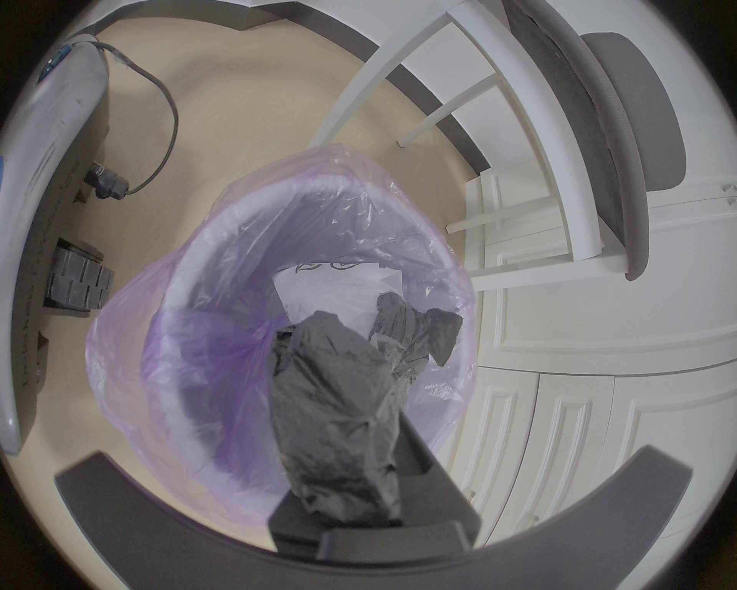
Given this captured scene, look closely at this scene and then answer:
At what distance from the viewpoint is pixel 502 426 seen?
1.272 feet

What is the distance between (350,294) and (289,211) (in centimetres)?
6.4

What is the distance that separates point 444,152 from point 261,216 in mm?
940

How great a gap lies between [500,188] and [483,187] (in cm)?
8.6

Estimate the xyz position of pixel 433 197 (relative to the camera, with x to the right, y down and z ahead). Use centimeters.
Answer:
(21.5, -32.7, 60.5)

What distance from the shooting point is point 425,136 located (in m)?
0.649

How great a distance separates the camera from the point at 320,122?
37.6 centimetres

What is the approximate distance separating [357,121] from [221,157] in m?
0.385

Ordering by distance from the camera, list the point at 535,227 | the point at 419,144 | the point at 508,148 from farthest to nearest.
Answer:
the point at 508,148
the point at 419,144
the point at 535,227

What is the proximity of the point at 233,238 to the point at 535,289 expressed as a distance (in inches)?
24.87

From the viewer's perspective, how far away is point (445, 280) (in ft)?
0.587

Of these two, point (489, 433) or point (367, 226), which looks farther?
point (489, 433)

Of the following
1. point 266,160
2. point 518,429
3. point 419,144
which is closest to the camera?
point 266,160

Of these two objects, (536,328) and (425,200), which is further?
(425,200)

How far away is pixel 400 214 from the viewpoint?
146mm

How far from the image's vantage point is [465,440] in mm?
444

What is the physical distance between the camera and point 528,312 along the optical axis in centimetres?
44.1

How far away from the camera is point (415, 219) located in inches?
5.94

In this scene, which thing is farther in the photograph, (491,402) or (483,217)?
(483,217)

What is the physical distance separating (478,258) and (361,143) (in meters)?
0.514

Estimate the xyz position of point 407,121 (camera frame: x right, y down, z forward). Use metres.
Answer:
(0.143, -0.648, 0.588)

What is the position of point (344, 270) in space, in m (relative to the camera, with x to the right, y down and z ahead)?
(-0.019, -0.019, 0.153)

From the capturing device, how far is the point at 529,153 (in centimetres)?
52.3
